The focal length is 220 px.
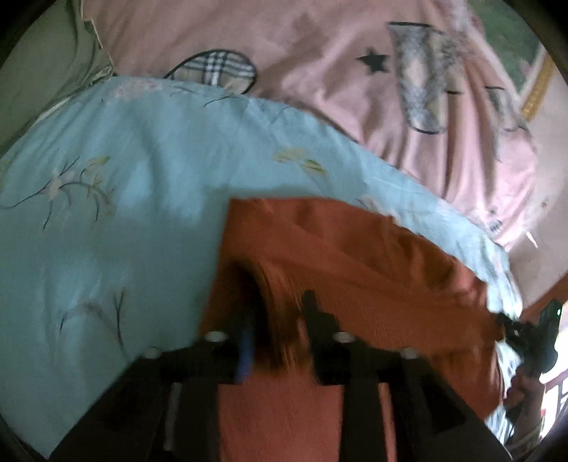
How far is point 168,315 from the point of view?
0.116 m

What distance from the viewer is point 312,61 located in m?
0.223

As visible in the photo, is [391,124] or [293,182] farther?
[391,124]

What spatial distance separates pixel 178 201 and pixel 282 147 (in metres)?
0.140

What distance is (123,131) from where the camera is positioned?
15.9 centimetres

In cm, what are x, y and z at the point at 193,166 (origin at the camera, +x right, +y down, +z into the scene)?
(-7.5, -6.3, 17.5)

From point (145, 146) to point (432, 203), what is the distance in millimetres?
469

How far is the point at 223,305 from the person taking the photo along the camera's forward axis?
0.123 meters

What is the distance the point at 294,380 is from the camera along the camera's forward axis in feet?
0.347

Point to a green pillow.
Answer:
[42, 63]

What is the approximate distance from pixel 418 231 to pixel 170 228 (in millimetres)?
334

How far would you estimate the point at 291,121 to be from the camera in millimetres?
264

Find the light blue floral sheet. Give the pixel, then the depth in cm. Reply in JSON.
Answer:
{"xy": [106, 213], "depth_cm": 12.6}

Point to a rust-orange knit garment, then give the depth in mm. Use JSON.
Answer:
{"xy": [355, 256], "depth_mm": 193}

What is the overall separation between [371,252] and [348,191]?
89 millimetres

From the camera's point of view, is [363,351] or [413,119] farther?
[413,119]

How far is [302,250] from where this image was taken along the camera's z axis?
6.30 inches

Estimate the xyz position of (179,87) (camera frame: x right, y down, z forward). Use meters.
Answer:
(-0.134, -0.204, 0.221)

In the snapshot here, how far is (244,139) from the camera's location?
0.719 ft

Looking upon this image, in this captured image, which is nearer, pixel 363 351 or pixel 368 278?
pixel 363 351
